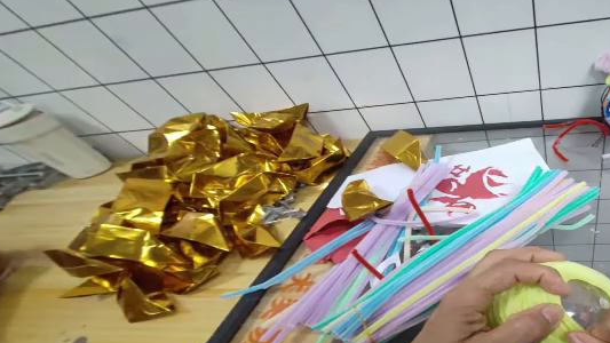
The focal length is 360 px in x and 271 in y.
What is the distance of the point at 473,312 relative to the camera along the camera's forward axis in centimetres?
16.8

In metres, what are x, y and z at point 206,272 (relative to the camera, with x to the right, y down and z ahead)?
(-0.105, 0.150, 0.481)

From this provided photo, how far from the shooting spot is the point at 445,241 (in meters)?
0.32

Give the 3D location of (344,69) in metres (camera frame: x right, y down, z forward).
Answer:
(0.060, -0.194, 0.620)

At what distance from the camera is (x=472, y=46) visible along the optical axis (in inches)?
19.64

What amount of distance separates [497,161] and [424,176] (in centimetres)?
10.8

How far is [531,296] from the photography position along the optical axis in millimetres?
164

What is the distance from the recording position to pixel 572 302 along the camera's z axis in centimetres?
15.2

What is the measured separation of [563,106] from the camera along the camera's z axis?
481mm

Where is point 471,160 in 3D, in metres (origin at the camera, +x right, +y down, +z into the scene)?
(0.210, -0.034, 0.488)

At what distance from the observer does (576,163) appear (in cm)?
52.5

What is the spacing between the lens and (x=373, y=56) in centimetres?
57.9

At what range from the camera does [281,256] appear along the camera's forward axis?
464mm

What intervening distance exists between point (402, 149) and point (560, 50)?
0.892ft
